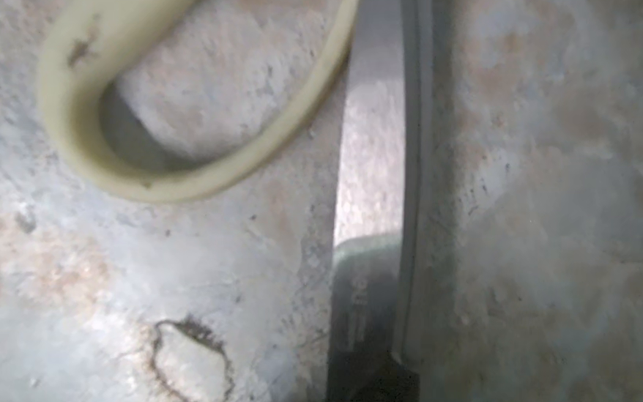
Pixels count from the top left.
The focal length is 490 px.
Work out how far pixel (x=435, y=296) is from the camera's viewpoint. 9.4 centimeters.
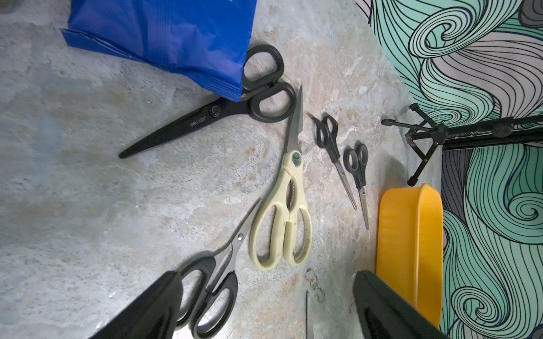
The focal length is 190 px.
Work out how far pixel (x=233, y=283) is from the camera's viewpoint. 16.8 centimeters.
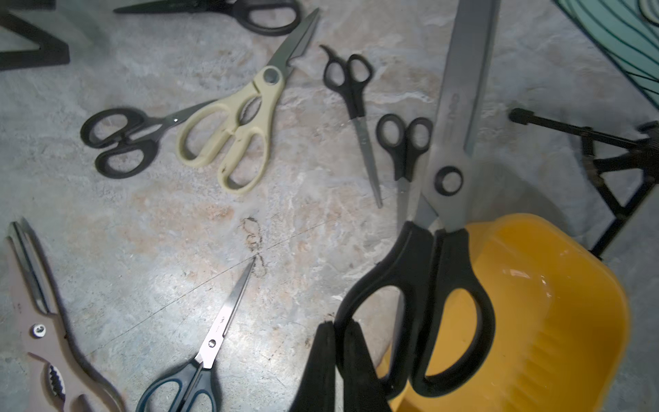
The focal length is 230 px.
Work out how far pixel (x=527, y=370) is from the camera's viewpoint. 24.6 centimeters.
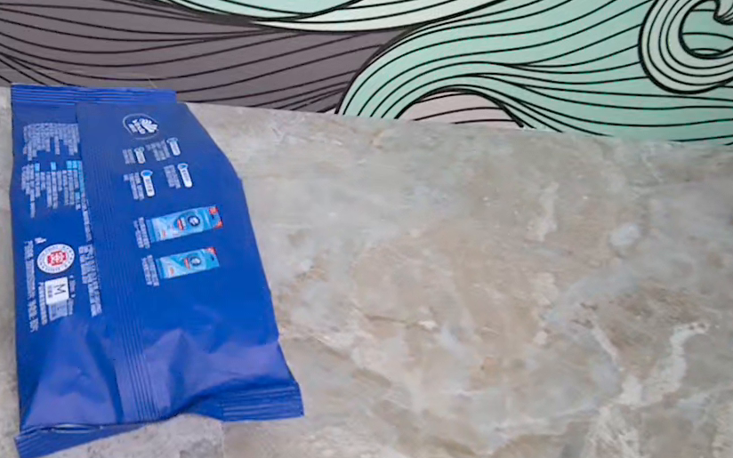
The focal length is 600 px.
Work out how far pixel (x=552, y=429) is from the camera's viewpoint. 29.2 centimeters.
